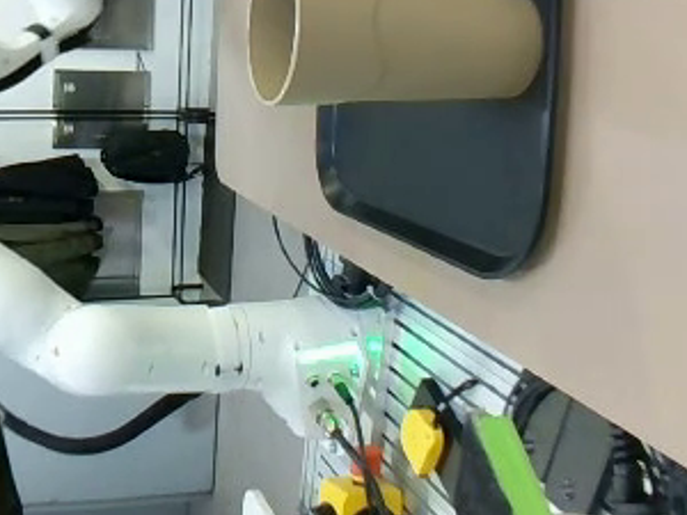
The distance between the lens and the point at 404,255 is 65 centimeters.
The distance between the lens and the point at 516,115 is 50 centimeters.
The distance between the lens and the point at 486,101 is 53 centimeters.
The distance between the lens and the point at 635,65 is 40 centimeters.
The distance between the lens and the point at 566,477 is 67 centimeters.
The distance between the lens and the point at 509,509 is 12 centimeters.
